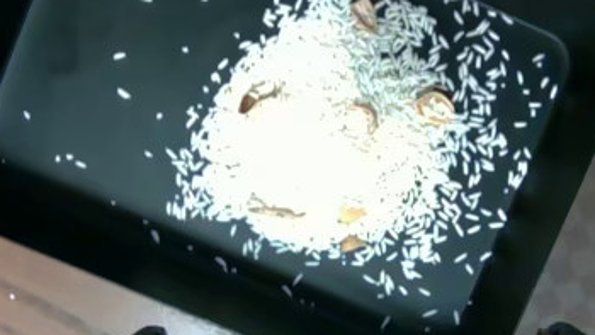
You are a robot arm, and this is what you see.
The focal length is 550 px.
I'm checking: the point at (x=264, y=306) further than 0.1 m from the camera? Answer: Yep.
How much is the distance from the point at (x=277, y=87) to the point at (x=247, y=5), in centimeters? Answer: Just about 4.1 cm.
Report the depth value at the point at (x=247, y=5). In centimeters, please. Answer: Roughly 26.1 cm.
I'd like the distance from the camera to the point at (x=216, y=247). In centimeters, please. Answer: I'd estimate 27.2 cm.
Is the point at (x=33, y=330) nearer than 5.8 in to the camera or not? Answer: Nope.
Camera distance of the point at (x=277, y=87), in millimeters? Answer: About 259 mm.
